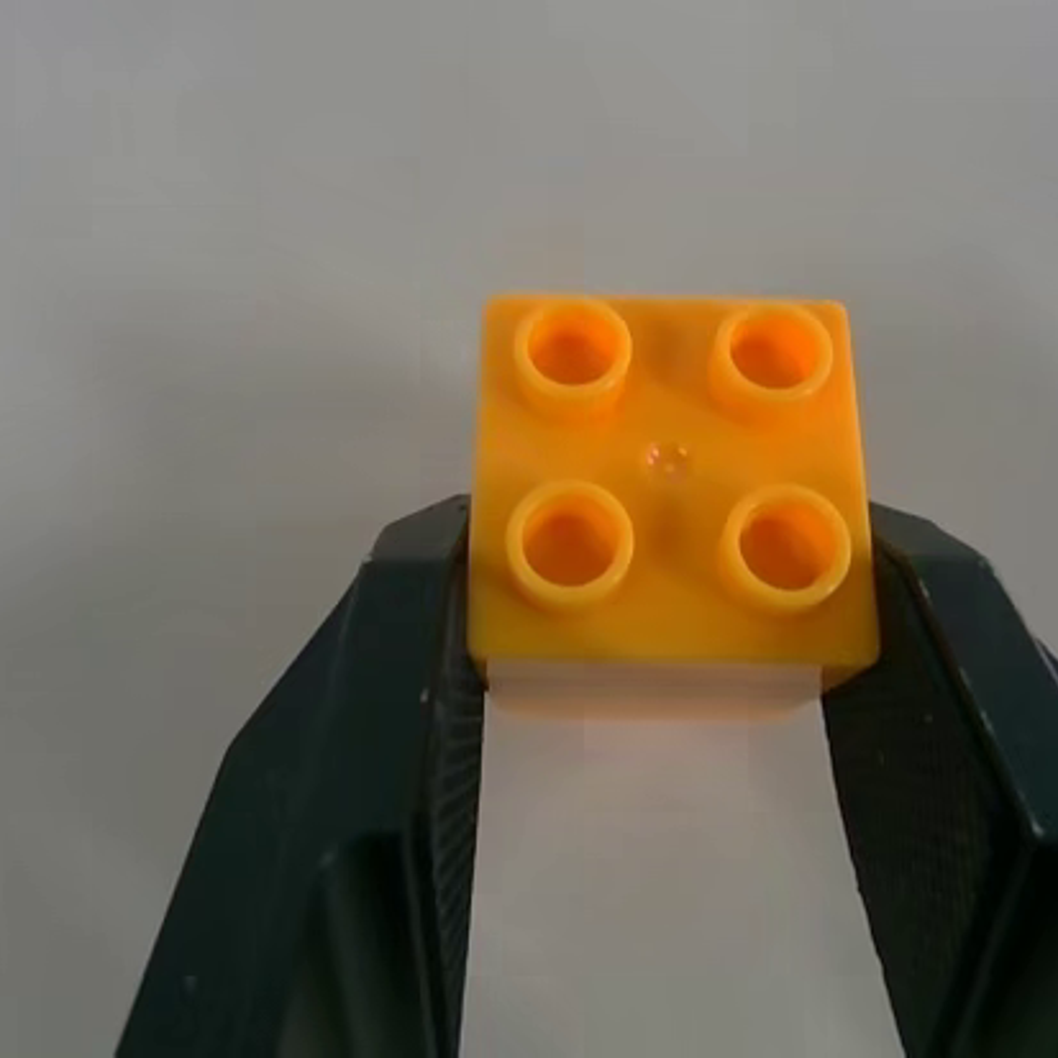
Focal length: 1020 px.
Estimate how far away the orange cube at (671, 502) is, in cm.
8.5
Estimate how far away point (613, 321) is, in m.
0.088
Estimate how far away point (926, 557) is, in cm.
7.9
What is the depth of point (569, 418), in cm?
8.6
